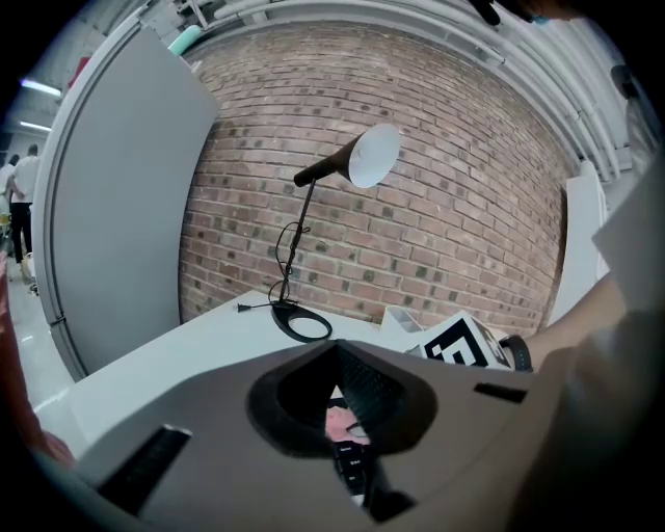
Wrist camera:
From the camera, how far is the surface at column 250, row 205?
53.6 centimetres
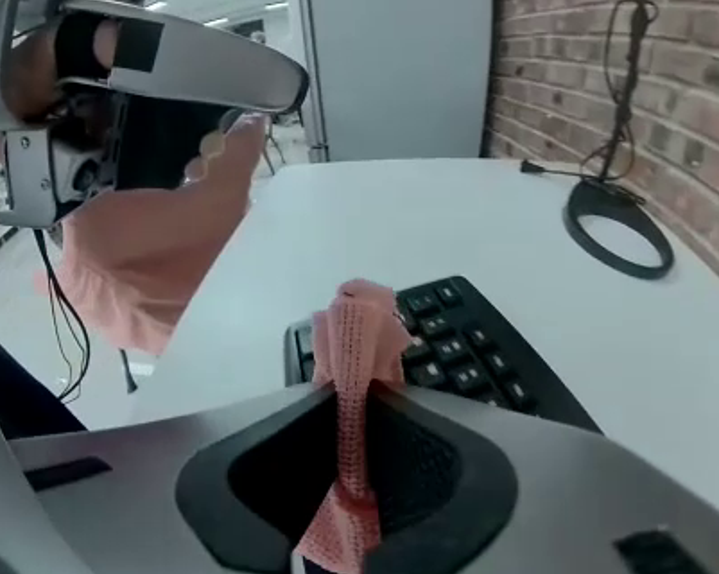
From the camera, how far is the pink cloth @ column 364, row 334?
10.3 centimetres
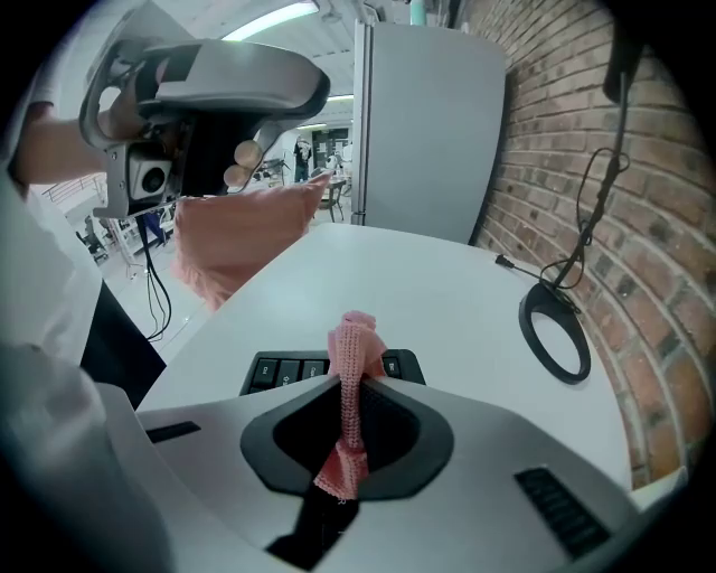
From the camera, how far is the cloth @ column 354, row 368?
9.7 centimetres
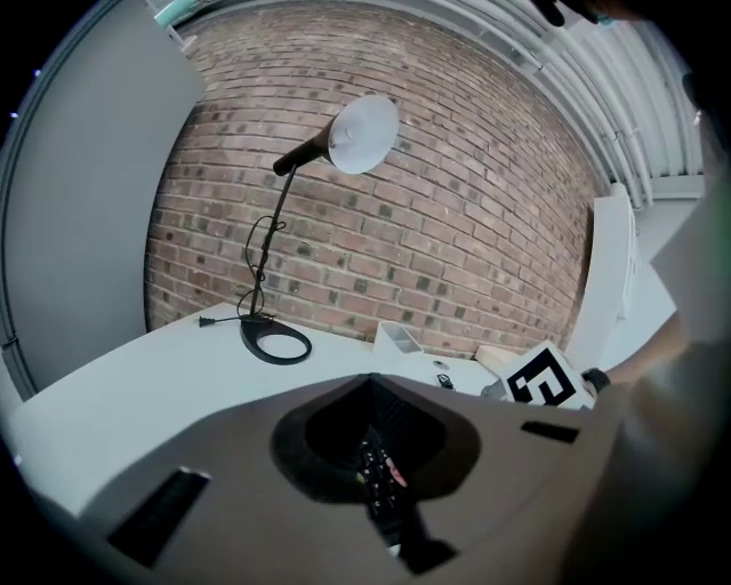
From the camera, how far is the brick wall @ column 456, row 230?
51.8 centimetres
